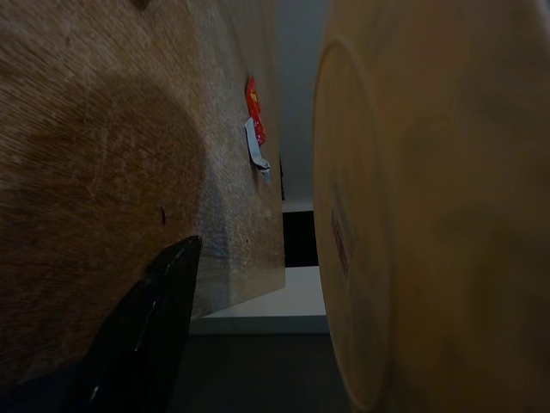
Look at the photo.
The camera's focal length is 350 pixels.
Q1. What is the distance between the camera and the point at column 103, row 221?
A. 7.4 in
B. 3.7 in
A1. B

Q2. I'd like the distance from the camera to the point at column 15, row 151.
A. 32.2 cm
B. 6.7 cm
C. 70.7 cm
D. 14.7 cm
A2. B

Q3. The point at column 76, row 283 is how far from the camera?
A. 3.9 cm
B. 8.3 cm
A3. B

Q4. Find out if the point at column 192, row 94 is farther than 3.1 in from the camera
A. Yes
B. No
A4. A

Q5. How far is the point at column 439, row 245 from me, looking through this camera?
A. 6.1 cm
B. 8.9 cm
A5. A

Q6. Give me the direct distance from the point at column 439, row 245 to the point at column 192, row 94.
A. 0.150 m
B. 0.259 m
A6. A

